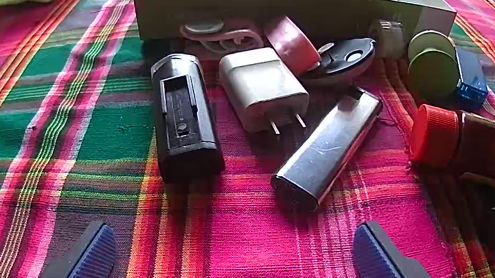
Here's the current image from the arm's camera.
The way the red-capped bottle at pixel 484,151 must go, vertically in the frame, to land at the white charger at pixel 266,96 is up.
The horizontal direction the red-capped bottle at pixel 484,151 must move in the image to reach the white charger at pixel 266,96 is left.
